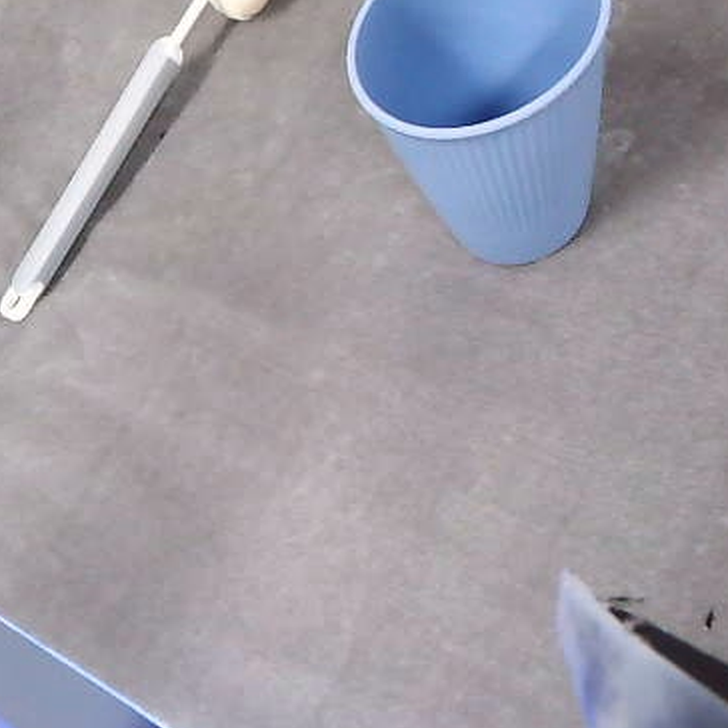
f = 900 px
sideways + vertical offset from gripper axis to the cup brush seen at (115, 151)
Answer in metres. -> left by 0.075 metres; up by 0.041 metres
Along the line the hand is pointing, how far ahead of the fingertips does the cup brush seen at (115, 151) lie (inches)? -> 15.1 inches
